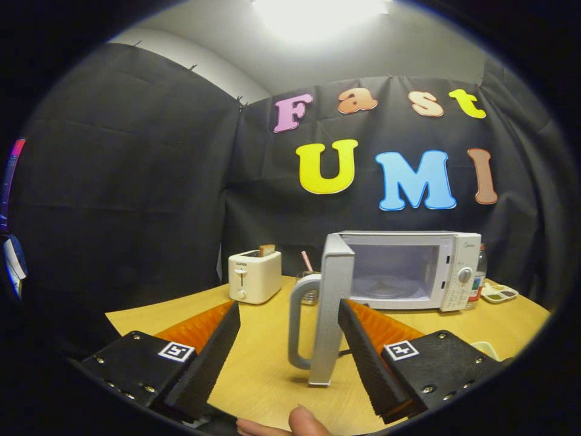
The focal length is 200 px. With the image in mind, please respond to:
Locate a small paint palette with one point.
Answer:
[498, 293]

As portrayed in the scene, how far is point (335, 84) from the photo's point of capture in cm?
97.2

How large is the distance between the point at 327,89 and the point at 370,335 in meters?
1.36

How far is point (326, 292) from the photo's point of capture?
0.15 metres

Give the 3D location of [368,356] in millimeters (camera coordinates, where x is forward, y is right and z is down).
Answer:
(68, 38, 78)

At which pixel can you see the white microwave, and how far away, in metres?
[413, 269], 0.586 metres

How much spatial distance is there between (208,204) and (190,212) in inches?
4.69

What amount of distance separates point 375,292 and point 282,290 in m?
0.33

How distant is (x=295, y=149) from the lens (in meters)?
0.99

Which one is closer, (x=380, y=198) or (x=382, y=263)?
(x=382, y=263)

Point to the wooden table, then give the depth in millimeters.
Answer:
[261,357], 276 millimeters

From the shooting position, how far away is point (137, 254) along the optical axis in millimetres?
632

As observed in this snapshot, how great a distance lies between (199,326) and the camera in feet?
0.31

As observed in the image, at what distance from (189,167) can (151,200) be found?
0.29 metres

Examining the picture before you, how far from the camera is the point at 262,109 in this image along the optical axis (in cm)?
115.3

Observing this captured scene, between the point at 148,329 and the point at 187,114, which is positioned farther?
the point at 187,114

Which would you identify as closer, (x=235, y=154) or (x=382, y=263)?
(x=382, y=263)

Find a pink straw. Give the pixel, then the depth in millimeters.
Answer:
[307, 261], 666 millimeters

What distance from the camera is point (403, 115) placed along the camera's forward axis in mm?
751

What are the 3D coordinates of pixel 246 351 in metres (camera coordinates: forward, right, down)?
(0.295, -0.087, 0.297)

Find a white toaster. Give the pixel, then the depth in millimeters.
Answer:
[254, 276], 540 millimeters

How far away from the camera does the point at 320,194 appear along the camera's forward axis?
0.89 m
